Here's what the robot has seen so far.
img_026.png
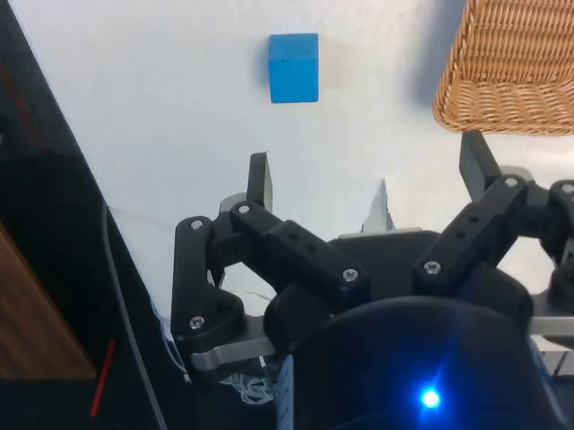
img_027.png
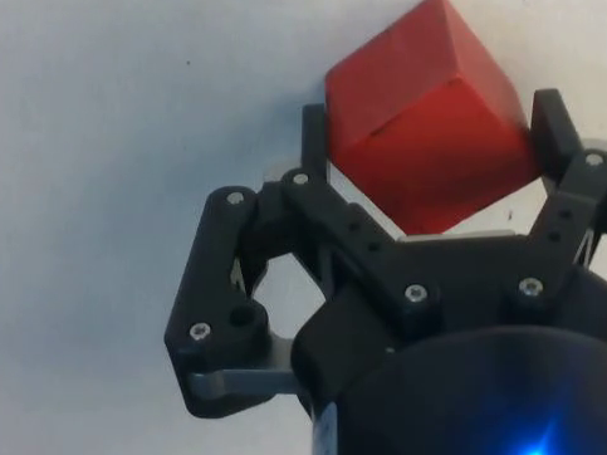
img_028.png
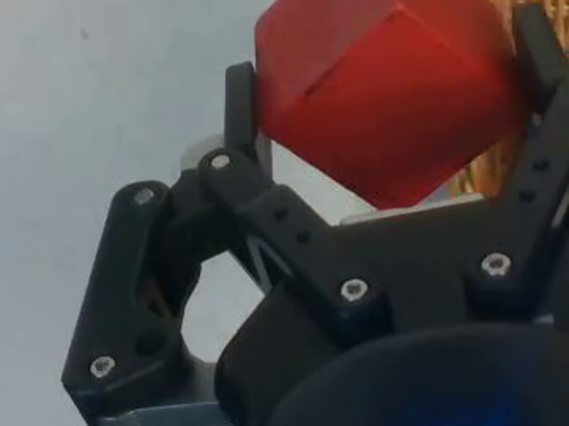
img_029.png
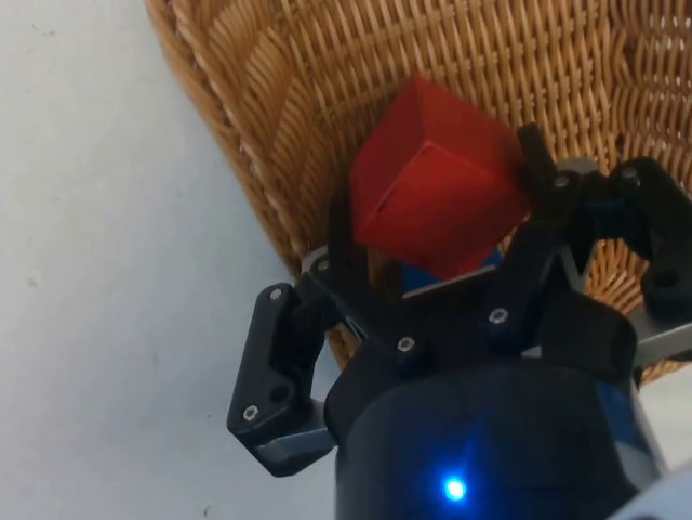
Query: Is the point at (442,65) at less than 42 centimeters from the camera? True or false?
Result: True.
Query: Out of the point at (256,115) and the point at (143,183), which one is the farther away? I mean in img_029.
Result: The point at (143,183).
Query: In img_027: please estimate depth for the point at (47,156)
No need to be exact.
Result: 29 centimeters.
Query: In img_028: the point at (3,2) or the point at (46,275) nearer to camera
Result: The point at (3,2).
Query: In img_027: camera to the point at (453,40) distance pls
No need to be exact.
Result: 22 centimeters.
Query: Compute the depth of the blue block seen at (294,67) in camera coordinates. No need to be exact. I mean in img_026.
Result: 53 centimeters.
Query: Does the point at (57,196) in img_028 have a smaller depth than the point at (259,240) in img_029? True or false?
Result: False.
